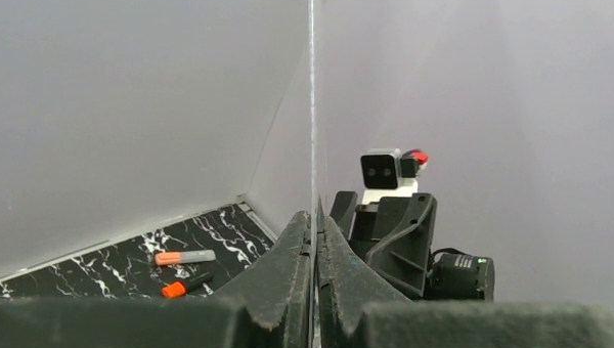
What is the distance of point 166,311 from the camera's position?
0.109 feet

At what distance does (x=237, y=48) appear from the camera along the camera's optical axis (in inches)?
31.51

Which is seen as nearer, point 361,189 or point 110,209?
point 110,209

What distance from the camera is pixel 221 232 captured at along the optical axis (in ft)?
3.28

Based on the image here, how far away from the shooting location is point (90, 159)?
0.72 m

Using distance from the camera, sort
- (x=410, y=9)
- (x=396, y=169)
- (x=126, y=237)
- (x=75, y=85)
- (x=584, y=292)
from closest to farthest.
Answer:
(x=396, y=169) < (x=75, y=85) < (x=584, y=292) < (x=410, y=9) < (x=126, y=237)

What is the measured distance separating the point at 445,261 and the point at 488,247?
340mm

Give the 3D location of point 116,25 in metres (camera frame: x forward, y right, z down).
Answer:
(0.607, -0.260, -0.203)

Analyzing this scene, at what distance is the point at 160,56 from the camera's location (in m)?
0.69

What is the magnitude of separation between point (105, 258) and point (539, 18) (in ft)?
2.74

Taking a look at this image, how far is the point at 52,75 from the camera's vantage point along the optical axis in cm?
58.8

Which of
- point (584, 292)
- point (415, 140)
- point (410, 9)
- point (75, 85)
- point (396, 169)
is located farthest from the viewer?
point (415, 140)

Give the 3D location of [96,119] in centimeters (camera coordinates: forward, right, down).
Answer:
(68.0, -31.9, -8.3)

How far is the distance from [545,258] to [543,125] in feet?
0.72

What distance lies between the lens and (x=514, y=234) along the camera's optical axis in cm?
73.5

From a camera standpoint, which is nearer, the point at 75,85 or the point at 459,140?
the point at 75,85

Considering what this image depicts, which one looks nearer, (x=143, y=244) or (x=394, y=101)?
(x=394, y=101)

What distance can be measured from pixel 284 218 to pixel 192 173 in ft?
0.84

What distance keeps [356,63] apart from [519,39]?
301mm

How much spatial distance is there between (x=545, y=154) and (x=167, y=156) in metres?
0.66

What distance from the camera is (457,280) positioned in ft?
1.51

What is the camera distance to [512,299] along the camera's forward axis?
761 millimetres

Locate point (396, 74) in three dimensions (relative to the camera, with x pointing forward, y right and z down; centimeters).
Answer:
(81.0, 16.6, -18.4)
